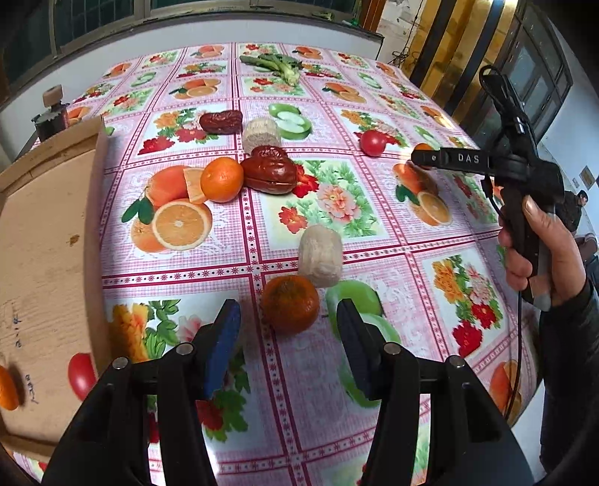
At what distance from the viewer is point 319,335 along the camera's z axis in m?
0.132

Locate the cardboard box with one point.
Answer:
(41, 239)

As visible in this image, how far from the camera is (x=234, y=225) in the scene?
0.533 ft

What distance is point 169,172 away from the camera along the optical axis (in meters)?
0.180

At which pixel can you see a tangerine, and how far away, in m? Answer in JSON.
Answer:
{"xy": [290, 304], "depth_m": 0.113}

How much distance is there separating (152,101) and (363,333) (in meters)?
0.378

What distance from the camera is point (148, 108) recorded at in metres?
0.239

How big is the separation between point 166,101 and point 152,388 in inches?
13.55

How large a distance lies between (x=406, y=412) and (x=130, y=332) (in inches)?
5.73

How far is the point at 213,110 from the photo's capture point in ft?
0.793

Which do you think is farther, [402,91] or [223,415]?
[402,91]

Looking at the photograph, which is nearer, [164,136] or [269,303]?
[269,303]

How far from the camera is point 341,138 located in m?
0.245

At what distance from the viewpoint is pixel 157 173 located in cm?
17.8

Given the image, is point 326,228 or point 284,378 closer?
point 284,378

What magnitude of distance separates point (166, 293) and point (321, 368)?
10.5 centimetres

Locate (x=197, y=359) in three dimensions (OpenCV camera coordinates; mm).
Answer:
(-33, 42, 72)

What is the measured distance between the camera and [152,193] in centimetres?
16.7

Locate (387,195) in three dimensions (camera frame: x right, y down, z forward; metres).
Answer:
(0.097, -0.048, 0.207)

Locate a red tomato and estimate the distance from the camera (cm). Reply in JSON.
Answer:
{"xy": [373, 143], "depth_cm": 22.0}
